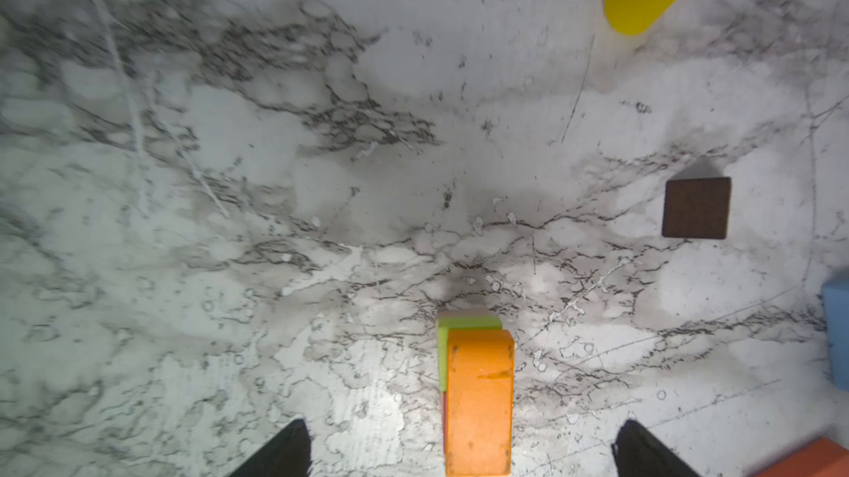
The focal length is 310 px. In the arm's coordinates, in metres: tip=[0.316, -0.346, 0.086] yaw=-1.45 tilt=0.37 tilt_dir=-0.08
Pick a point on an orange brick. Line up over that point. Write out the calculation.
Orange brick: pixel (479, 404)
Spot straight below the gripper: (451, 379)
Offset right in the picture ≈ 0.012 m
Offset up in the picture ≈ -0.011 m
Picture right, in the arm's axes = (cos(yaw), sin(yaw)) = (cos(-1.45), sin(-1.45)) = (0.121, -0.993)
Picture up, in the arm's axes = (-sin(yaw), cos(yaw)) = (0.993, 0.121)
Move = offset right · picture right + offset up · picture up = 0.012 · (0.121, -0.993) + (-0.011) · (0.993, 0.121) = (-0.009, -0.013) m
Goal = tip + move = (0.316, -0.346) + (-0.009, -0.013) = (0.307, -0.359) m
Distance to move = √((-0.009)² + (-0.013)²) = 0.016 m
Already lined up (within 0.02 m)? 0.016 < 0.02, so yes
